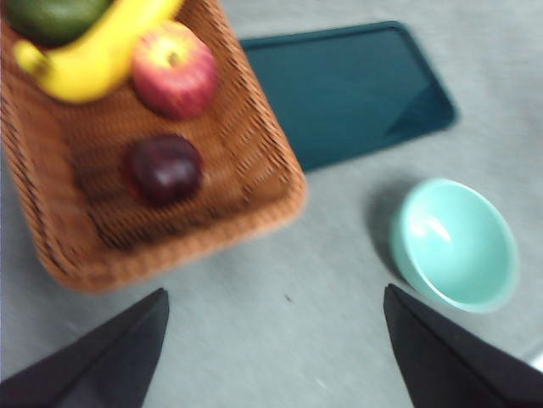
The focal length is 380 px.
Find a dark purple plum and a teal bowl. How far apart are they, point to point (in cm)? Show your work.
Dark purple plum: at (165, 168), depth ≈ 28.1 cm
Teal bowl: at (456, 245), depth ≈ 41.5 cm
Offset in the image plane ≈ 28.3 cm
Depth offset = 41.5 − 28.1 = 13.4 cm
Total distance = √(offset in the image plane² + depth offset²) = √(28.3² + 13.4²) = 31.3 cm
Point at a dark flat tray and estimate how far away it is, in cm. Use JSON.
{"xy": [348, 89], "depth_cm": 45.0}
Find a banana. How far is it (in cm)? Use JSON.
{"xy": [93, 52], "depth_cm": 31.0}
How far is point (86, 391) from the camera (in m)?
0.079
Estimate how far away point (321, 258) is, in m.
0.368
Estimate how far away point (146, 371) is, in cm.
10.6
